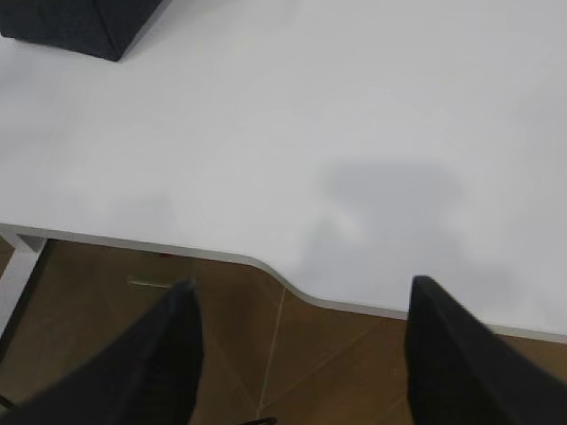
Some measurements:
Report the depth difference of the spot at pixel (241,377) with respect to the spot at pixel (477,20). [centimeters] Leave out the unit.
Answer:
70.4
Need depth of the spot at pixel (231,80) from the camera. [centimeters] Leave out the unit.
Answer:
46.8
Which sits in front relative to the camera, the spot at pixel (210,360) or the spot at pixel (69,180)?
Answer:
spot at pixel (69,180)
The spot at pixel (477,20) to the spot at pixel (231,80), how far? [centimeters] Leave out the unit.
Answer:
23.7
Estimate how far from the lens the spot at pixel (399,145) is. [centimeters] Leave out the unit.
Answer:
41.7
distance camera the spot at pixel (325,50)
[centimeters] Leave out the unit.
Answer:
47.7
